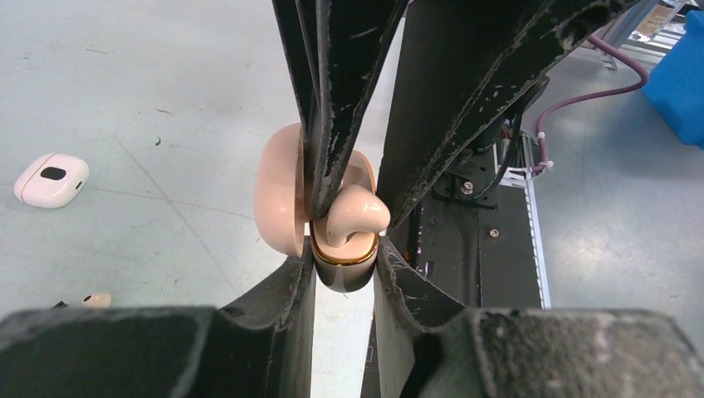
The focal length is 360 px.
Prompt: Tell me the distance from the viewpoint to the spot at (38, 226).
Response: 30.5 cm

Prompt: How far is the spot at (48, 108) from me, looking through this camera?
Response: 38.0 cm

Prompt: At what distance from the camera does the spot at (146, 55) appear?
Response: 44.9 cm

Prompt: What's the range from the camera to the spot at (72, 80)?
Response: 40.7 cm

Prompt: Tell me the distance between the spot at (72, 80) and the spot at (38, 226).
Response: 19.7 cm

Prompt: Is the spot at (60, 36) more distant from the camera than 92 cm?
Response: no

